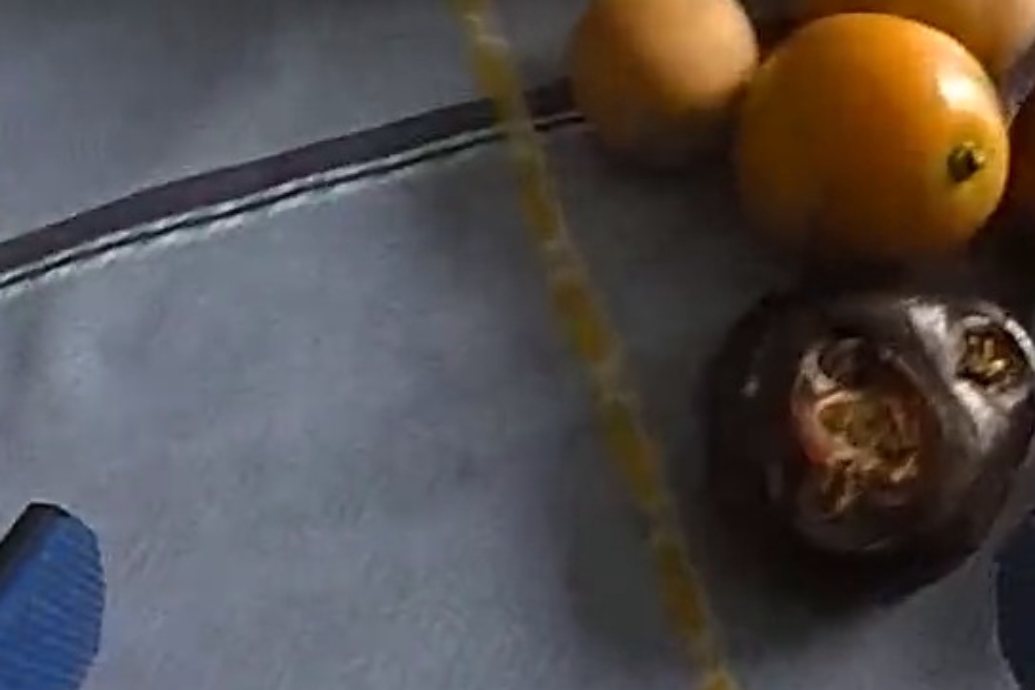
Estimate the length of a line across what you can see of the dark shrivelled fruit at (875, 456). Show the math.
True size ≈ 3.8 cm
Endpoints: (875, 286), (875, 588)
Size in the image = 588 - 286 = 302 px
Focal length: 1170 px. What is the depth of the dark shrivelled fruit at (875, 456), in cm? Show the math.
Distance = focal length * true size / size in the image = 1170 * 3.8 / 302 = 14.7 cm
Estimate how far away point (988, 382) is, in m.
0.141
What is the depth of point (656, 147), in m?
0.167
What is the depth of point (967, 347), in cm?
14.3
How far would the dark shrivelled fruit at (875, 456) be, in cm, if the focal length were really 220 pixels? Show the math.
Distance = focal length * true size / size in the image = 220 * 3.8 / 302 = 2.8 cm
